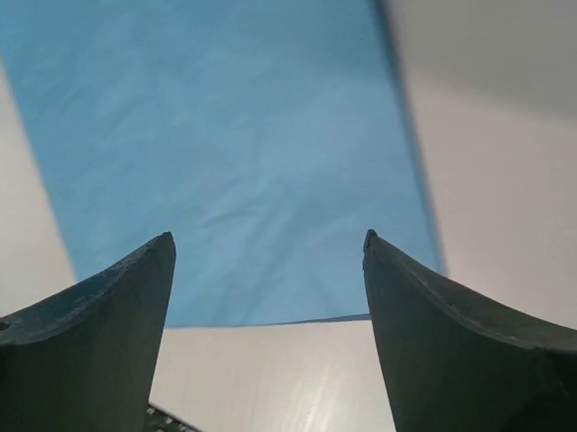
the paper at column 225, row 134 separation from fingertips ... 12.4 centimetres
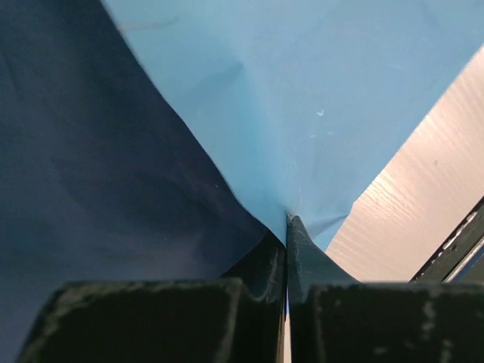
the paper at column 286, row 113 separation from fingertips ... 4.8 centimetres
